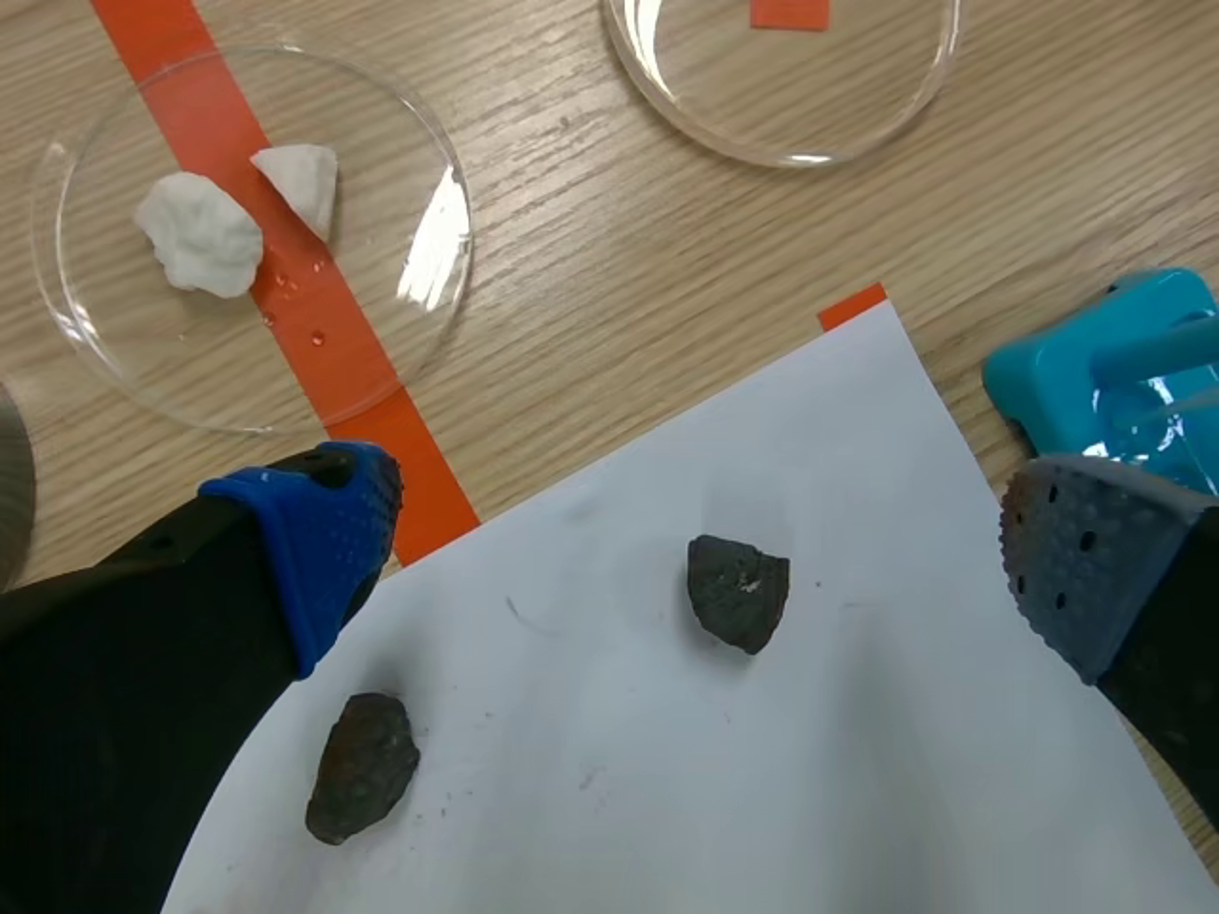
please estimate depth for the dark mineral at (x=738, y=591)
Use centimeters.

approx. 16.0 cm

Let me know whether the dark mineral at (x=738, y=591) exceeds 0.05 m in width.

no

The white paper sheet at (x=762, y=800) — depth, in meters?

approx. 0.175 m

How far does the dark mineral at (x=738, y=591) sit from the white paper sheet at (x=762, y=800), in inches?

approx. 2.2 in

